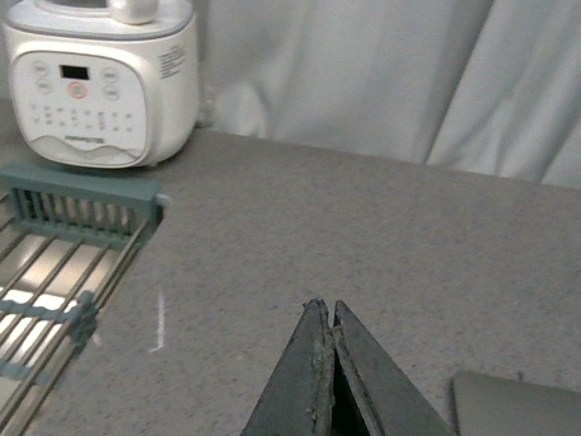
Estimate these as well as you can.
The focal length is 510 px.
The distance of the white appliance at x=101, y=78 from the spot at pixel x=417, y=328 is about 399 mm.
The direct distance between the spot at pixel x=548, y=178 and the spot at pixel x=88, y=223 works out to 607 mm.
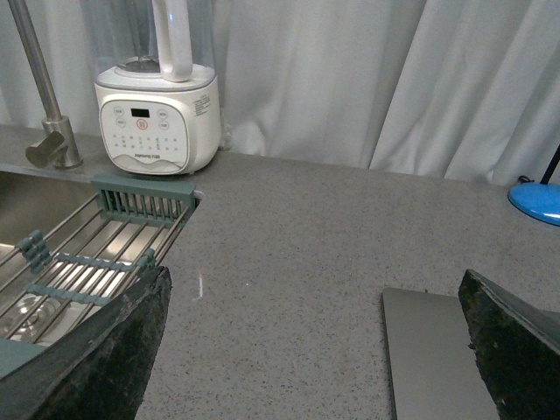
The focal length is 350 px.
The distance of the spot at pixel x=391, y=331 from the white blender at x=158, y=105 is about 473 mm.
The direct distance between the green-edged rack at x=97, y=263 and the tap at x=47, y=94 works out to 309 mm.
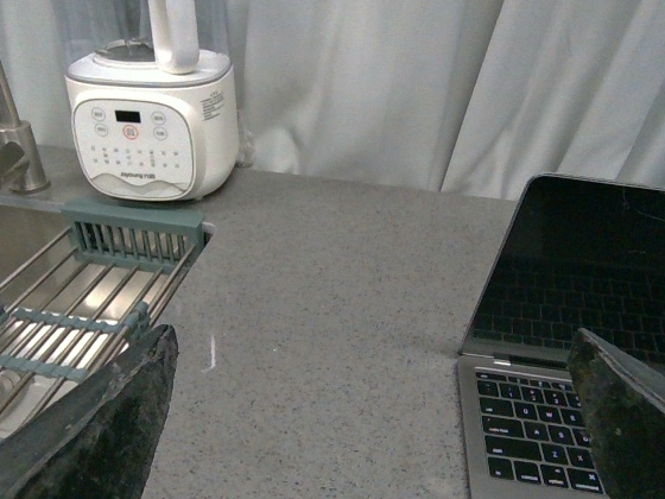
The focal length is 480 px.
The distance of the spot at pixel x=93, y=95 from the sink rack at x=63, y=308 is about 263 mm.
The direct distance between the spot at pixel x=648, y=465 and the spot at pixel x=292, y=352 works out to 376 mm.
